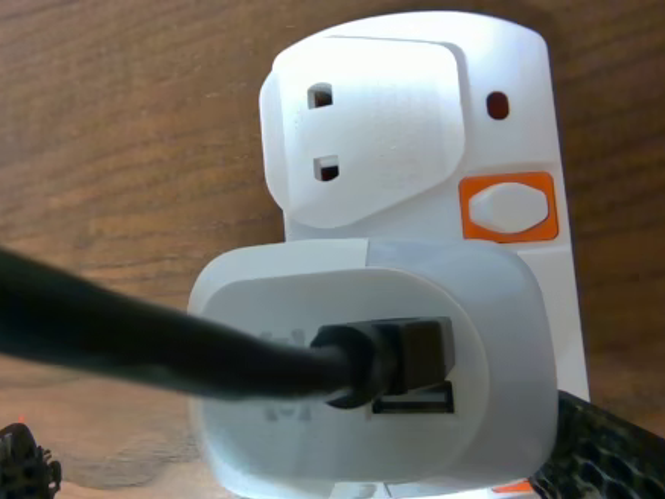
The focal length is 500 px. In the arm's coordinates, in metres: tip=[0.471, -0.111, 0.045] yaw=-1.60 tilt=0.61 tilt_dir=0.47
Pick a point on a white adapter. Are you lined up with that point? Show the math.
White adapter: at (414, 157)
Spot straight below the gripper: (268, 452)
Gap right in the image ~ 0.027 m
Gap up in the image ~ 0.062 m
Image right, in the arm's axes = (cos(yaw), sin(yaw)) = (cos(-1.60), sin(-1.60)) = (-0.029, -1.000)
Image up, in the arm's axes = (-sin(yaw), cos(yaw)) = (1.000, -0.029)
Move = gap right * image right + gap up * image up = 0.027 * (-0.029, -1.000) + 0.062 * (1.000, -0.029) = (0.061, -0.029) m
New position = tip + move = (0.471, -0.111) + (0.061, -0.029) = (0.532, -0.140) m
Distance to move = sqrt(0.061**2 + (-0.029)**2) = 0.068 m
Lined up (within 0.02 m)? 0.068 >= 0.02, so no
